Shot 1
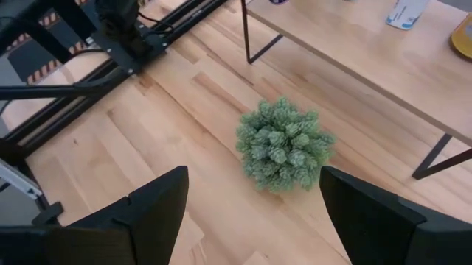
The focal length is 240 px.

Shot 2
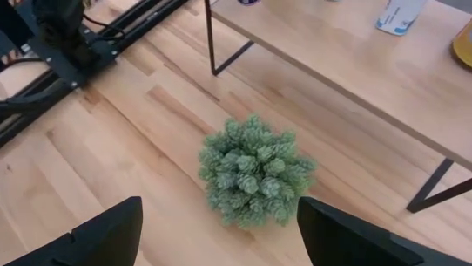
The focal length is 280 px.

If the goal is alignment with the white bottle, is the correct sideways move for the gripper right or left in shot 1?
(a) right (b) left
a
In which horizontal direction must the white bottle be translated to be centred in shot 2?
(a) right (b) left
b
